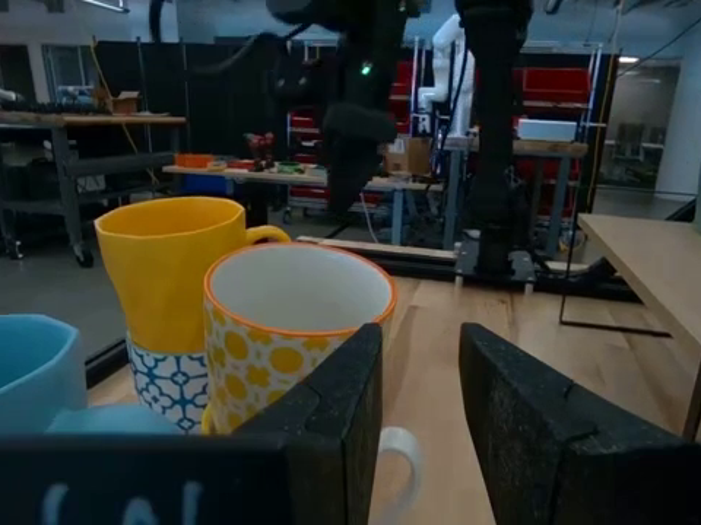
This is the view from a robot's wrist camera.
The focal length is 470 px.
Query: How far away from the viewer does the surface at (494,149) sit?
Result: 2.2ft
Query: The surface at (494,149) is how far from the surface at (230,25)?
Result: 16.1ft
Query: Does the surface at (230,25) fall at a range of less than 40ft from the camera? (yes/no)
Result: yes
